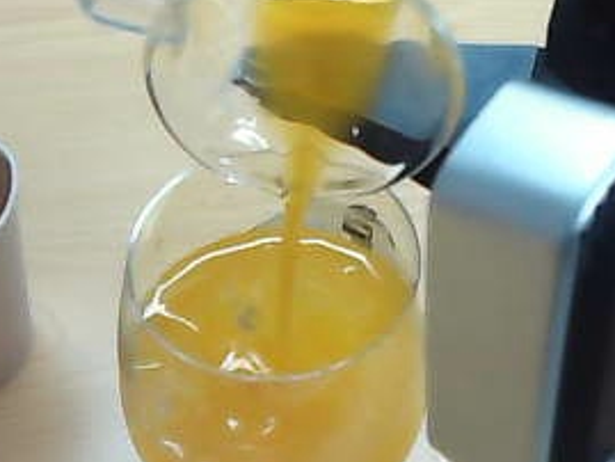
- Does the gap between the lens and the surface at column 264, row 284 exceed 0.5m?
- no
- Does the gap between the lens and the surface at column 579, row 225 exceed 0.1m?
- yes
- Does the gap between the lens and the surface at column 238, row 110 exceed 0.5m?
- no
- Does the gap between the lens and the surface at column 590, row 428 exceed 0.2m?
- no
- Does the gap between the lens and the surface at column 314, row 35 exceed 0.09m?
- yes
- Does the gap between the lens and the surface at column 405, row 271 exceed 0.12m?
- yes
